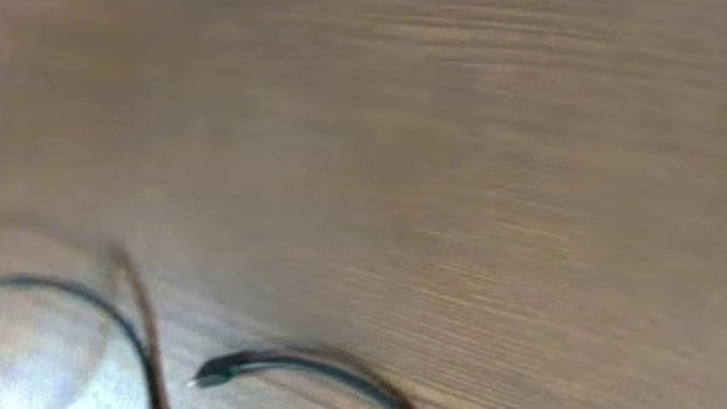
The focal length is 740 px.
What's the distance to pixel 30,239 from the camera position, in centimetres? 45.3 cm
